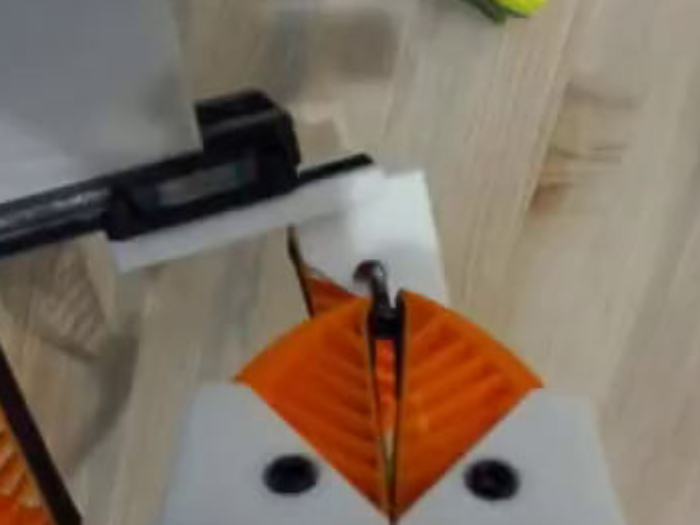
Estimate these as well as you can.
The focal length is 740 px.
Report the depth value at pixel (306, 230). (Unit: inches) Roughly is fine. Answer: The depth is 8 inches.
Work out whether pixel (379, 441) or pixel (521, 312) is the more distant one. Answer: Pixel (521, 312).
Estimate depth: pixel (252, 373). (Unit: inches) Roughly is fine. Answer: Approximately 7 inches.
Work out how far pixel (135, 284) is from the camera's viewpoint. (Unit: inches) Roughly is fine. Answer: 15 inches, roughly.
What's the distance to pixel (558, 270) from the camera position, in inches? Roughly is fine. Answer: About 17 inches from the camera.
